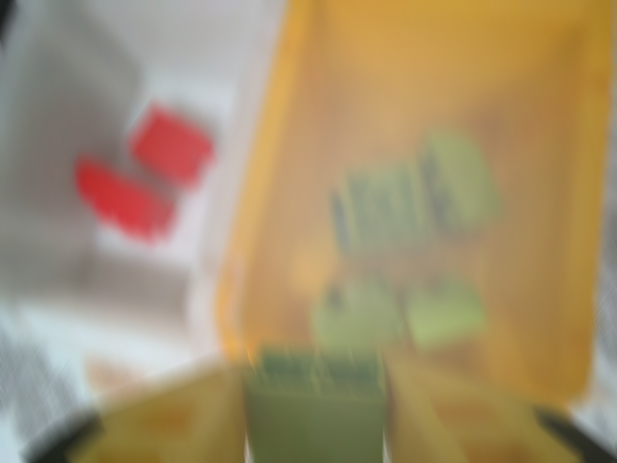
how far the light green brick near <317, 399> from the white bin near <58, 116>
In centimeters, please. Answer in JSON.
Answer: {"result_cm": 18.5}
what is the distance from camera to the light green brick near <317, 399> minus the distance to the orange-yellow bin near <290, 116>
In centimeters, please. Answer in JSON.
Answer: {"result_cm": -6.8}
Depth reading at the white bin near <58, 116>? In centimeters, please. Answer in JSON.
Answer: {"result_cm": 18.1}
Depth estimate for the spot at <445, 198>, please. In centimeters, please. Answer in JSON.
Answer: {"result_cm": 17.4}
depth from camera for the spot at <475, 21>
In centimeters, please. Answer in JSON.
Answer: {"result_cm": 14.3}
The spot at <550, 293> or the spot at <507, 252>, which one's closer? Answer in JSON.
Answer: {"result": "spot at <550, 293>"}
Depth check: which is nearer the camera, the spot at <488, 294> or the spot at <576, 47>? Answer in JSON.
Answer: {"result": "spot at <576, 47>"}
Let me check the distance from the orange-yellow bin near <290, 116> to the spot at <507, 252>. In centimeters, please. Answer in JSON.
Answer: {"result_cm": 11.2}
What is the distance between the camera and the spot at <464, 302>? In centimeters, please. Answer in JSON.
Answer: {"result_cm": 16.2}
